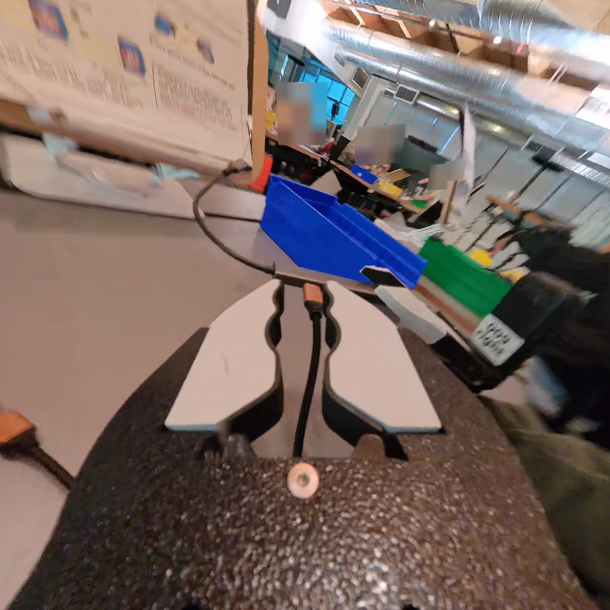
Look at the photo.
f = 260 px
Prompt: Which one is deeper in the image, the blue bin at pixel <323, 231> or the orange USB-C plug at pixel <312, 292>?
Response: the blue bin

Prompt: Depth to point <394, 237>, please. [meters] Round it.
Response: about 1.10 meters

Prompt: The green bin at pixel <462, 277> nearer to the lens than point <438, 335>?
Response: no

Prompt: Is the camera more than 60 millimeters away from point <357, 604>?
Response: no

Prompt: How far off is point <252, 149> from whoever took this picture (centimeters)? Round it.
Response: about 41 centimeters

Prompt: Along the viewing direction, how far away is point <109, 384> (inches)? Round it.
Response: about 7 inches

